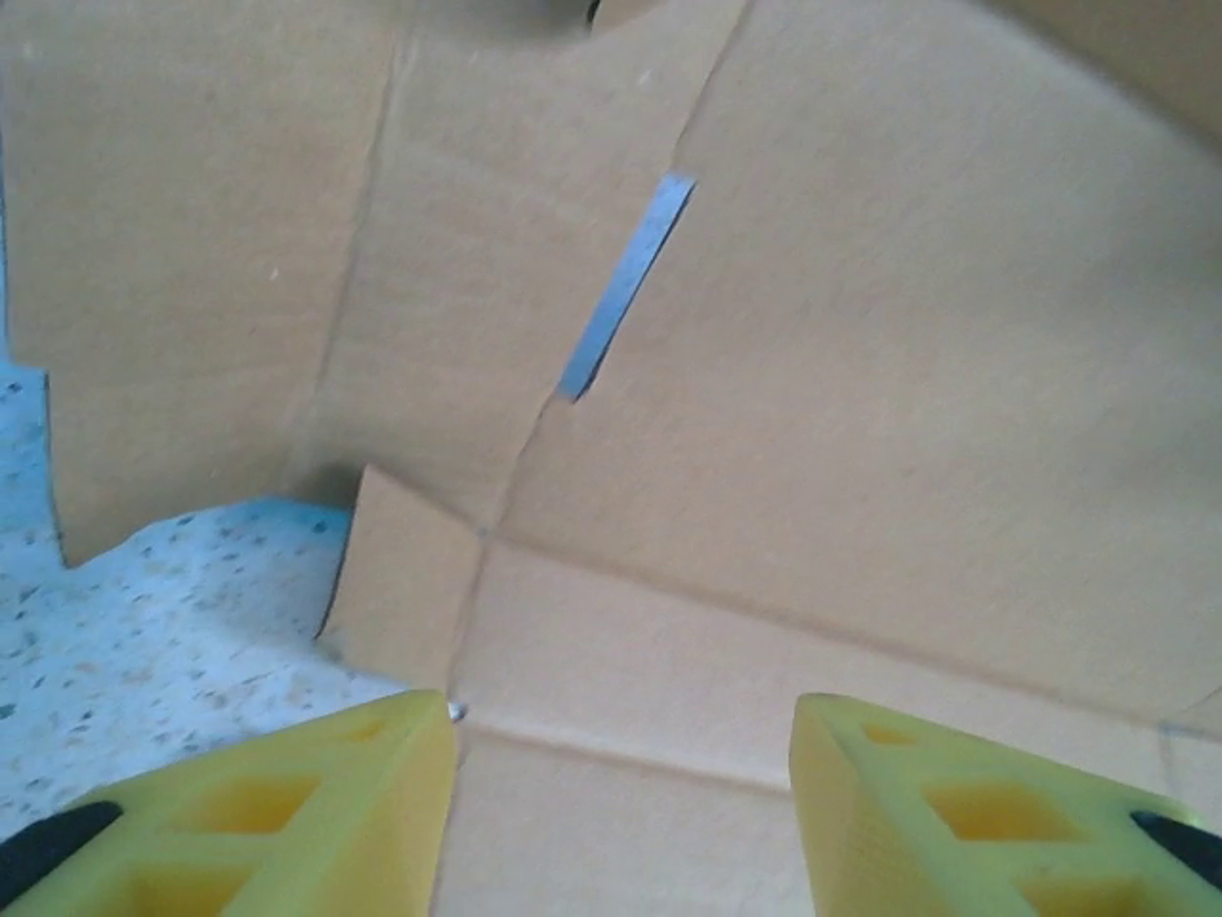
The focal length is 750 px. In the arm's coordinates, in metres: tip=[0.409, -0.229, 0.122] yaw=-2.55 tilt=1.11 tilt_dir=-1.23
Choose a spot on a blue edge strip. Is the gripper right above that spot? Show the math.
Blue edge strip: pixel (673, 195)
Where the gripper would land: (420, 825)
Error right in the picture ≈ 0.009 m
Error up in the picture ≈ 0.103 m
Picture right, in the arm's axes = (cos(yaw), sin(yaw)) = (cos(-2.55), sin(-2.55)) = (-0.830, -0.558)
Picture up, in the arm's axes = (-sin(yaw), cos(yaw)) = (0.558, -0.830)
Move = error right × picture right + error up × picture up = 0.009 × (-0.830, -0.558) + 0.103 × (0.558, -0.830) = (0.050, -0.091) m
New position = tip + move = (0.409, -0.229) + (0.050, -0.091) = (0.459, -0.320) m
Length of the move = √(0.050² + (-0.091)²) = 0.104 m
Lined up (within 0.02 m)? 0.104 ≥ 0.02, so no
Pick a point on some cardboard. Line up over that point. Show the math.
Cardboard: pixel (888, 449)
Where the gripper would land: (420, 825)
Error right in the picture ≈ 0.097 m
Error up in the picture ≈ 0.091 m
Picture right, in the arm's axes = (cos(yaw), sin(yaw)) = (cos(-2.55), sin(-2.55)) = (-0.830, -0.558)
Picture up, in the arm's axes = (-sin(yaw), cos(yaw)) = (0.558, -0.830)
Move = error right × picture right + error up × picture up = 0.097 × (-0.830, -0.558) + 0.091 × (0.558, -0.830) = (-0.030, -0.130) m
New position = tip + move = (0.409, -0.229) + (-0.030, -0.130) = (0.379, -0.359) m
Length of the move = √((-0.030)² + (-0.130)²) = 0.133 m
Lined up to begin with (within 0.02 m)? 0.133 ≥ 0.02, so no
